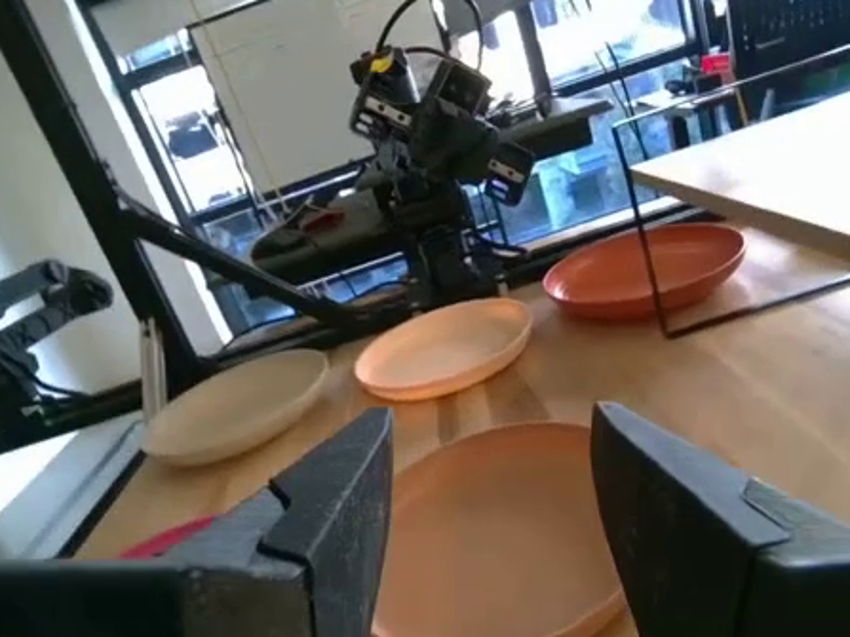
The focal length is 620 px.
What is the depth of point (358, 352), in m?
0.74
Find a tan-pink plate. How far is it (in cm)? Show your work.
Location: (455, 345)
Endpoints: (361, 382), (532, 318)
Size in pixels = sqrt((532 - 361)^2 + (382 - 318)^2) = 183 px
Real size: about 18.3 cm
Distance = focal length * real size / size in pixels = 620 * 18.3 / 183 = 62.0 cm
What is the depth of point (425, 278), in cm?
79.2
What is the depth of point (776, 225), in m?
0.29
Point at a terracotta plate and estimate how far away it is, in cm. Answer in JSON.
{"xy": [502, 590], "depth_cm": 32.3}
